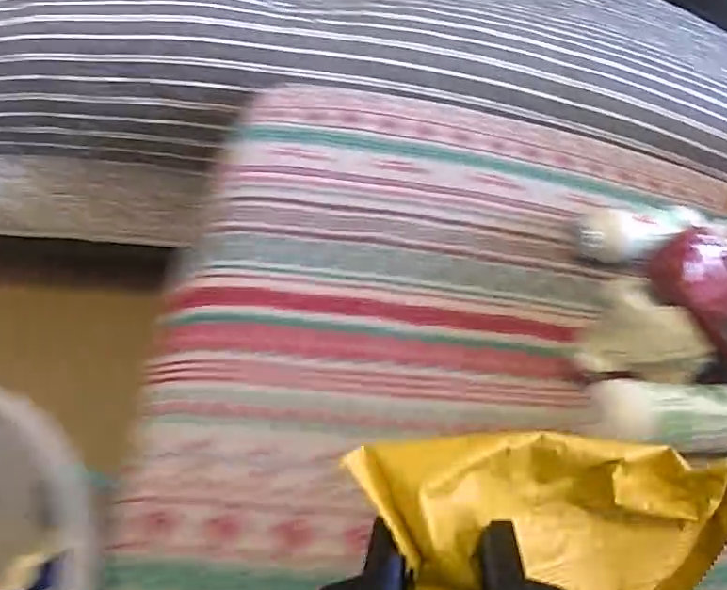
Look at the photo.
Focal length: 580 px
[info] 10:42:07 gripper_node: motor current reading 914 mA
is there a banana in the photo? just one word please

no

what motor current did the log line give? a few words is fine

914 mA

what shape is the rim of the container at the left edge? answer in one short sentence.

the rim looks round.

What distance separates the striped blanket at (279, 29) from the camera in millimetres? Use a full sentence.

The camera is separated from the striped blanket at (279, 29) by 476 mm.

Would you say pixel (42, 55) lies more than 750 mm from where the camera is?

no

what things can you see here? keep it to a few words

yellow wrapper, striped cloth, grey striped fabric, bottle-like items, red shiny item, round container

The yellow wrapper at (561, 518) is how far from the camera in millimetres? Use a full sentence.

The yellow wrapper at (561, 518) has a depth from the camera of 128 mm.

